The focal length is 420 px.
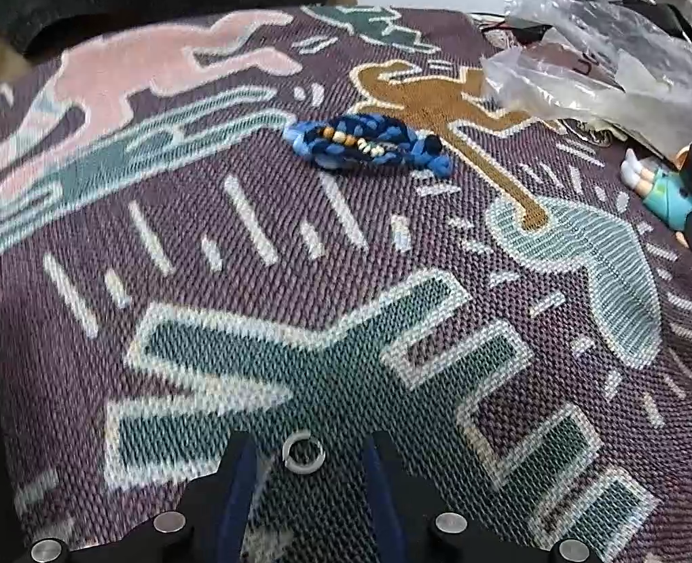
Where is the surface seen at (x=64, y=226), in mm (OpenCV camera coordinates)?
(-138, -32, 172)

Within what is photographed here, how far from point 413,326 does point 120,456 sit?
11.4 cm

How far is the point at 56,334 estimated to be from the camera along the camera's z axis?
137 millimetres

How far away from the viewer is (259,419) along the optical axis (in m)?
0.127

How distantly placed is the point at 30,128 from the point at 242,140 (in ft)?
0.580

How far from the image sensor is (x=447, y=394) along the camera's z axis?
14.0cm

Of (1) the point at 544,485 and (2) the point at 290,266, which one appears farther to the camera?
(2) the point at 290,266

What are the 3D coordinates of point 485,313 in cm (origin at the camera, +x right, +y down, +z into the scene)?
(5.7, 1.2, 16.4)

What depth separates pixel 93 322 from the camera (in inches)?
5.58

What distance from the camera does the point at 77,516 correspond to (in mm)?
97

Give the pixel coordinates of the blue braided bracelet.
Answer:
[365,140]

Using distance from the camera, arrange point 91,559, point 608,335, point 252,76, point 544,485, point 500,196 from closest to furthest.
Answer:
point 91,559 < point 544,485 < point 608,335 < point 500,196 < point 252,76

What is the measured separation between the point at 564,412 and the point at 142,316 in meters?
0.167

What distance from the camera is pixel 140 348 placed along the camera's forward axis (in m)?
0.138

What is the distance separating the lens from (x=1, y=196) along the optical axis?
18.6 cm

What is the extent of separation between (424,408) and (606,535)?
8.8 cm

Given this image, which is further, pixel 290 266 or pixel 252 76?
pixel 252 76

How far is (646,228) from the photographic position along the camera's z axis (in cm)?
22.5
